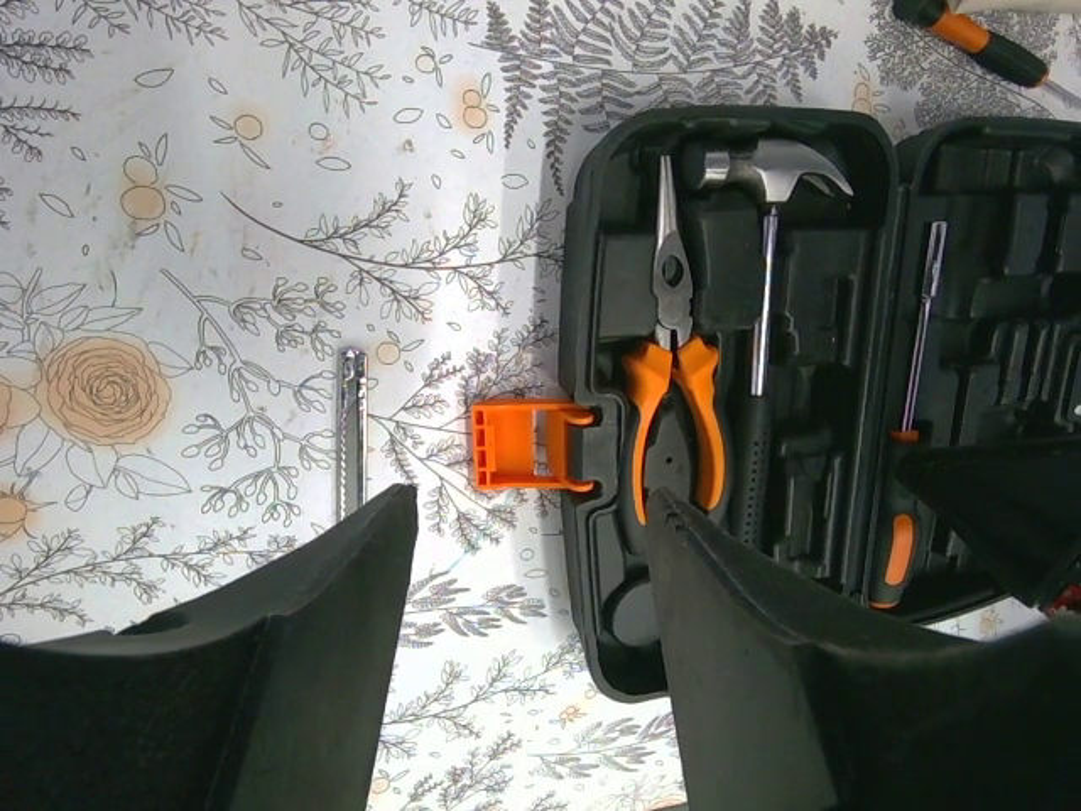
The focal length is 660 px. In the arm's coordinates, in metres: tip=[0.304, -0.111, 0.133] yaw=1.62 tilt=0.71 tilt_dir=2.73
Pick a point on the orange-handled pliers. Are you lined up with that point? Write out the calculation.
Orange-handled pliers: at (681, 355)
Where the gripper would land if lowered vertically: (421, 386)
Gap right in the image ~ 0.101 m
Gap up in the image ~ 0.011 m
Image right, in the arm's axes = (cos(yaw), sin(yaw)) = (cos(1.62), sin(1.62)) = (-0.049, 0.999)
Image up, in the arm's axes = (-sin(yaw), cos(yaw)) = (-0.999, -0.049)
Move = gap right * image right + gap up * image up = 0.101 * (-0.049, 0.999) + 0.011 * (-0.999, -0.049) = (-0.016, 0.100) m
New position = tip + move = (0.304, -0.111) + (-0.016, 0.100) = (0.288, -0.011) m
Distance to move = sqrt((-0.016)**2 + 0.100**2) = 0.101 m
Lined up (within 0.02 m)? 0.101 >= 0.02, so no
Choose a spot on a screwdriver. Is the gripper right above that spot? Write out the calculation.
Screwdriver: at (992, 51)
Where the gripper would land if lowered vertically: (421, 386)
Gap right in the image ~ 0.265 m
Gap up in the image ~ 0.142 m
Image right, in the arm's axes = (cos(yaw), sin(yaw)) = (cos(1.62), sin(1.62)) = (-0.049, 0.999)
Image up, in the arm's axes = (-sin(yaw), cos(yaw)) = (-0.999, -0.049)
Move = gap right * image right + gap up * image up = 0.265 * (-0.049, 0.999) + 0.142 * (-0.999, -0.049) = (-0.155, 0.258) m
New position = tip + move = (0.304, -0.111) + (-0.155, 0.258) = (0.149, 0.147) m
Distance to move = sqrt((-0.155)**2 + 0.258**2) = 0.301 m
Lined up (within 0.02 m)? 0.301 >= 0.02, so no
